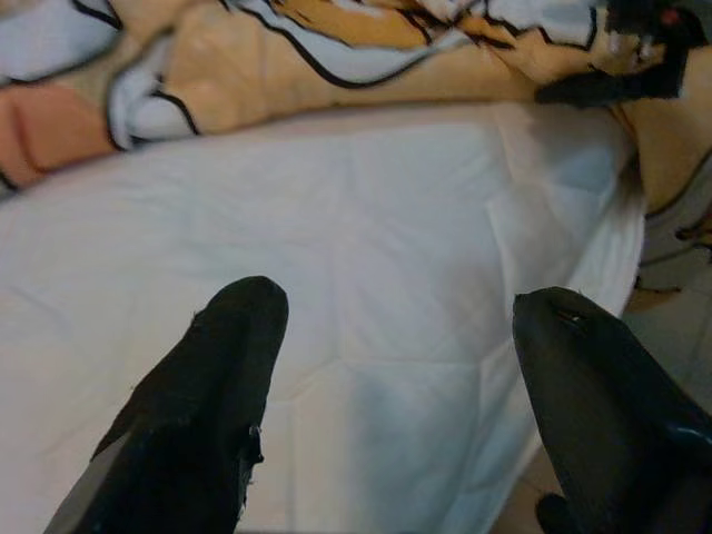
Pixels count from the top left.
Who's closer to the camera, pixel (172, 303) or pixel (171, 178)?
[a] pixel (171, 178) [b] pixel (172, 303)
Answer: b
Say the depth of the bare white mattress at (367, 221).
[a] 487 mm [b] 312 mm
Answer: b
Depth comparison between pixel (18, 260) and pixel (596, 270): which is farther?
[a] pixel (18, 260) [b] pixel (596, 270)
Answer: b
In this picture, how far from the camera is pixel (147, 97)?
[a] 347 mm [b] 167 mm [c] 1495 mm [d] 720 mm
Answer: a
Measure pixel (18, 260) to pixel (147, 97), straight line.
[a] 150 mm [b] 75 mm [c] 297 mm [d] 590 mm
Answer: a
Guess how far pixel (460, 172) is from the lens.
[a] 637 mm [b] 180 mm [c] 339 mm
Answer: c
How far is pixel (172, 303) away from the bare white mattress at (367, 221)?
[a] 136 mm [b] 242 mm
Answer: a
